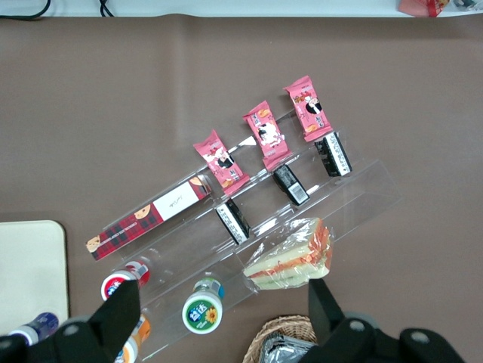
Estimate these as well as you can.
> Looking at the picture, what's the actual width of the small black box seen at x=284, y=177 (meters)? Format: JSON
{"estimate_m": 0.031}
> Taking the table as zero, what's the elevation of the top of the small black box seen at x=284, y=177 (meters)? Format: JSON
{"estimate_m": 0.145}
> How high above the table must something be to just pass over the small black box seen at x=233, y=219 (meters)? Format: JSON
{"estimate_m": 0.137}
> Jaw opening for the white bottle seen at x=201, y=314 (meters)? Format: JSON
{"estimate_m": 0.054}
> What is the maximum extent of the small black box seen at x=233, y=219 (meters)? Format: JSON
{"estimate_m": 0.073}
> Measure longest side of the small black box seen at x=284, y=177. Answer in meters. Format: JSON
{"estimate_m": 0.073}
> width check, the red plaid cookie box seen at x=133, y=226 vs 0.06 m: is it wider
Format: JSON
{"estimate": false}
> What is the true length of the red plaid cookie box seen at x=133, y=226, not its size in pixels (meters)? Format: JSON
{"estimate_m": 0.245}
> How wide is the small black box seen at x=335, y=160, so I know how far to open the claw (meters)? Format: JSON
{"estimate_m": 0.041}
